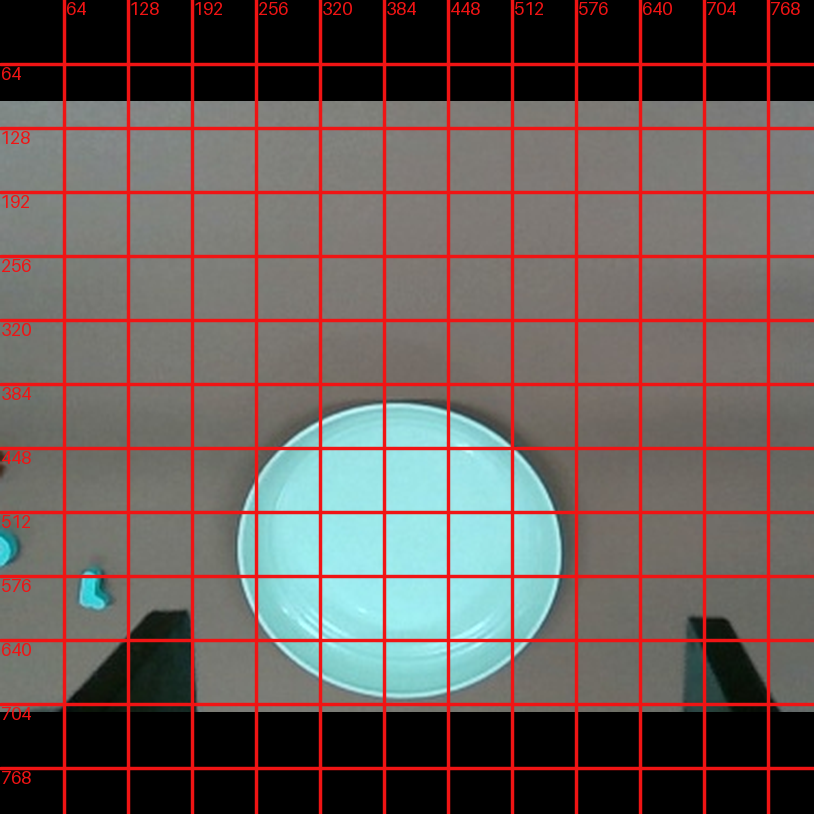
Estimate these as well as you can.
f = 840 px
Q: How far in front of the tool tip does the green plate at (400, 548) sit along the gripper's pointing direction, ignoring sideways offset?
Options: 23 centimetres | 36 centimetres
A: 36 centimetres
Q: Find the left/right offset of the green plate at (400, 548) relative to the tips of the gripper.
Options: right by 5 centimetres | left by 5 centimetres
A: left by 5 centimetres
